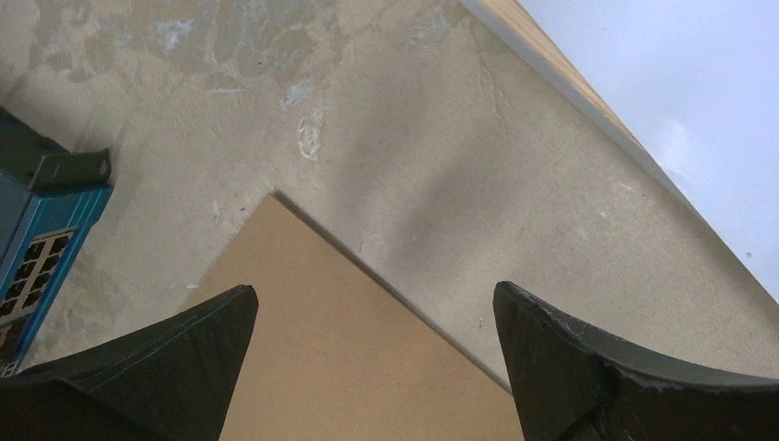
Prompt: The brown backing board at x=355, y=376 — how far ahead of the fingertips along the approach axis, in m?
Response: about 0.007 m

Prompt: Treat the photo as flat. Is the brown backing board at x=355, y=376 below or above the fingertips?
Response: below

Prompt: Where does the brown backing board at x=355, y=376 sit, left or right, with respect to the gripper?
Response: left

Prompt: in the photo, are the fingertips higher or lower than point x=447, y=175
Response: lower

